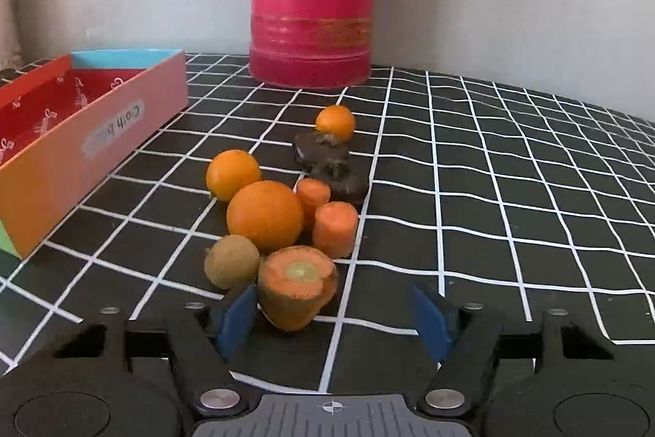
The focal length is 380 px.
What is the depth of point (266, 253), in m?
0.188
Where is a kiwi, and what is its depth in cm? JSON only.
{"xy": [232, 261], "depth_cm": 16.7}
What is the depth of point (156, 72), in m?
0.293
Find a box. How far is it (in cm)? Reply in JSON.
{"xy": [77, 160], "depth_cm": 21.8}
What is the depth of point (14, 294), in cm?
15.6
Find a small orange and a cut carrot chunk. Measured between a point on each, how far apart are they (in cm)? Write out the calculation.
Small orange: pixel (336, 122), depth ≈ 28.8 cm
Cut carrot chunk: pixel (298, 285), depth ≈ 15.5 cm
Gap in the image plane ≈ 9.4 cm
Depth gap = 28.8 - 15.5 = 13.3 cm
Distance = √(gap in the image plane² + depth gap²) = √(9.4² + 13.3²) = 16.3 cm
